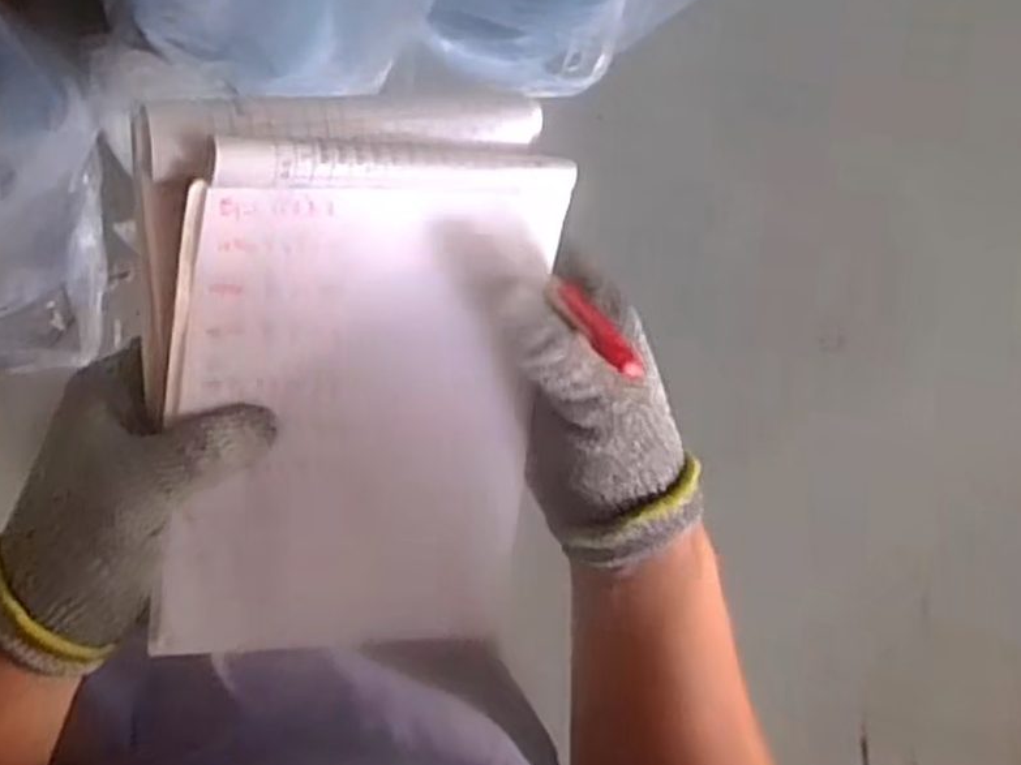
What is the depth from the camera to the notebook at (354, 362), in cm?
35.5
